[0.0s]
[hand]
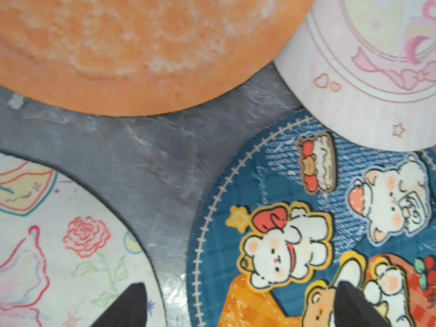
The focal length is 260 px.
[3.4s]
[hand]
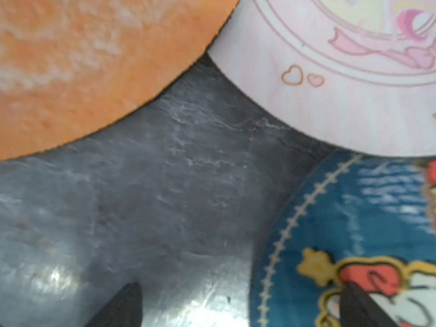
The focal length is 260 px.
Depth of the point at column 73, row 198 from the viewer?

0.093 m.

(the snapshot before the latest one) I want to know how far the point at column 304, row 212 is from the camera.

0.148 m.

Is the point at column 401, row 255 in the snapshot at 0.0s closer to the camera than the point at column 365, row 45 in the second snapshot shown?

Nope.

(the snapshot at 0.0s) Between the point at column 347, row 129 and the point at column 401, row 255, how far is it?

0.087 m.

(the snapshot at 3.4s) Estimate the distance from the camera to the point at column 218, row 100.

0.100 m.

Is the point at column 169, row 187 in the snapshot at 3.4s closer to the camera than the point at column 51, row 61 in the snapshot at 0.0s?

Yep.

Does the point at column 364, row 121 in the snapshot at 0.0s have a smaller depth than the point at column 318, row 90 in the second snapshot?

Nope.

